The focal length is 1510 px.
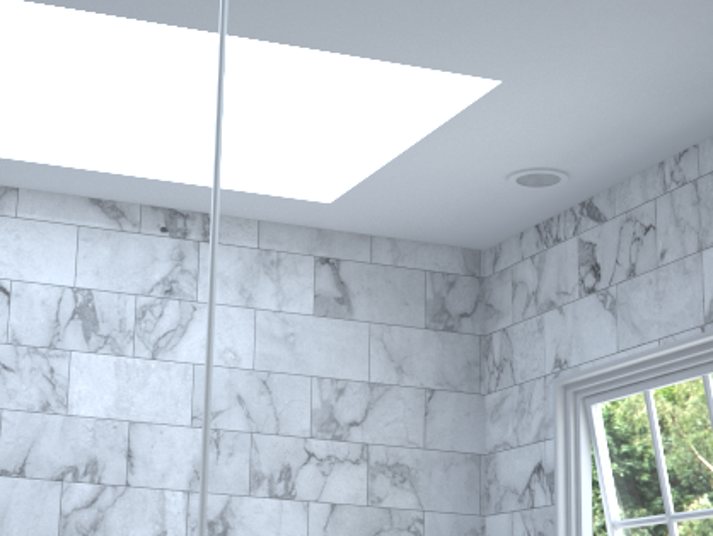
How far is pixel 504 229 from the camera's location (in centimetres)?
659

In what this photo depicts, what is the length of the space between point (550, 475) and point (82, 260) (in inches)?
82.3

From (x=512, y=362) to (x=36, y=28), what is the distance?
2.52 m

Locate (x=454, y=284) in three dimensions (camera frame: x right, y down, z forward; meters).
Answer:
(0.41, 0.07, 6.58)

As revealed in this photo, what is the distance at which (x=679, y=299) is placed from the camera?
589 centimetres

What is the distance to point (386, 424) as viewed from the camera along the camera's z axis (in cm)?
614

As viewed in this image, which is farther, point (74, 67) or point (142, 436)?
point (74, 67)

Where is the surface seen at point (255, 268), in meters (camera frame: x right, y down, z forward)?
(-0.43, 0.00, 6.42)

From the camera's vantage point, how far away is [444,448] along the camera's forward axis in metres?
6.14

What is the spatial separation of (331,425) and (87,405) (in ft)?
3.21

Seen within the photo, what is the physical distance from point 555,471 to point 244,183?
69.5 inches

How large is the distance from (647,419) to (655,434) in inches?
3.2

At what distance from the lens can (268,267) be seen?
6.44 m

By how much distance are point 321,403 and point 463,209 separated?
3.43 feet

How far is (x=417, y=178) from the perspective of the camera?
250 inches

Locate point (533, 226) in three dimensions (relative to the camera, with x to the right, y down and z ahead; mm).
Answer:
(738, -175, 6565)

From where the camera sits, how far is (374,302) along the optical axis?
6451 mm

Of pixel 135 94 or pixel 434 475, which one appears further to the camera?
pixel 135 94

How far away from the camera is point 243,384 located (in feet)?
20.1

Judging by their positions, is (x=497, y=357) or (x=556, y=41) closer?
(x=556, y=41)

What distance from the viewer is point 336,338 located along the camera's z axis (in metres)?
6.32
